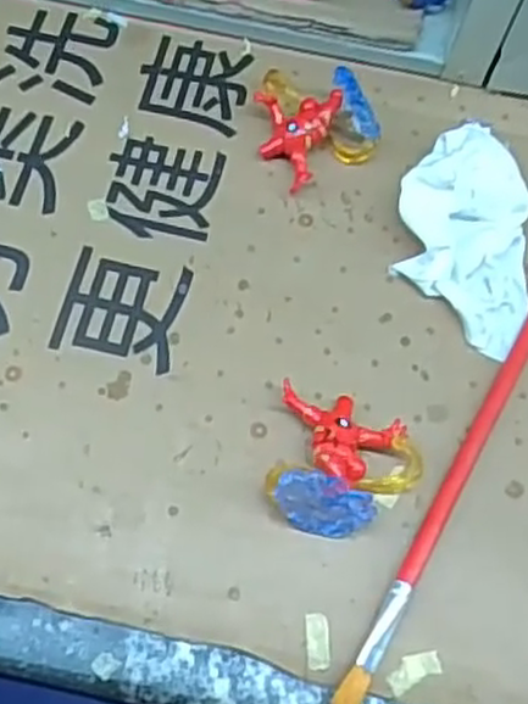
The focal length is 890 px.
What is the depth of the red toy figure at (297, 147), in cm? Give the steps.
Opposite edges: (338, 89), (291, 194)
Real span: about 5.0 cm
Apparent span = sqrt((338 - 291)^2 + (194 - 89)^2) = 115 px
Depth = focal length * real span / apparent span = 890 * 5.0 / 115 = 38.7 cm
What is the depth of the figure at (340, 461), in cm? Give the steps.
Opposite edges: (343, 395), (343, 538)
Real span: about 5.3 cm
Apparent span = 538 - 395 = 143 px
Depth = focal length * real span / apparent span = 890 * 5.3 / 143 = 33.0 cm
